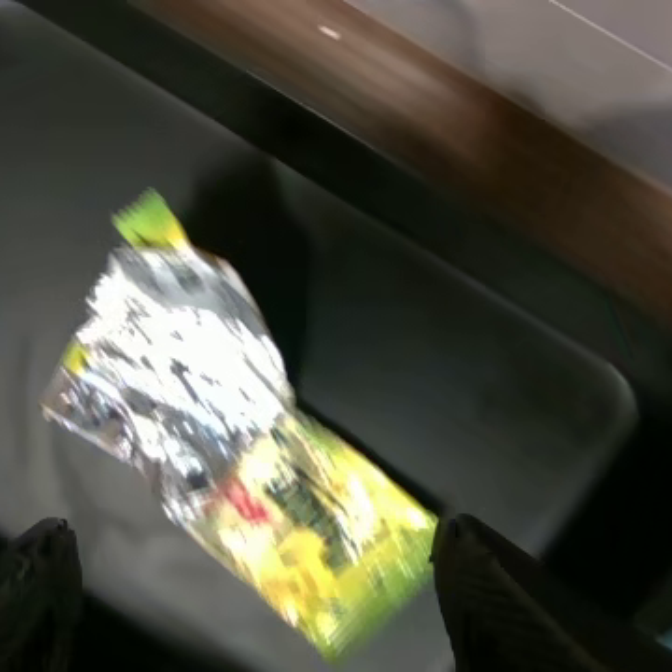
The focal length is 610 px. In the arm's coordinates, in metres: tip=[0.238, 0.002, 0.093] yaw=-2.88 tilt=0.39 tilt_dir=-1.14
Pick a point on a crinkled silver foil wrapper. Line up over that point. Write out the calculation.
Crinkled silver foil wrapper: at (178, 392)
Where the gripper would land: (268, 425)
Offset right in the image ≈ -0.028 m
Offset up in the image ≈ 0.010 m
Image right, in the arm's axes = (cos(yaw), sin(yaw)) = (cos(-2.88), sin(-2.88)) = (-0.966, -0.259)
Image up, in the arm's axes = (-sin(yaw), cos(yaw)) = (0.259, -0.966)
Move = offset right × image right + offset up × image up = -0.028 × (-0.966, -0.259) + 0.010 × (0.259, -0.966) = (0.030, -0.002) m
Goal = tip + move = (0.238, 0.002) + (0.030, -0.002) = (0.268, 0.000) m
Length of the move = √(0.030² + (-0.002)²) = 0.030 m
Lined up to begin with (within 0.02 m)? 0.030 ≥ 0.02, so no
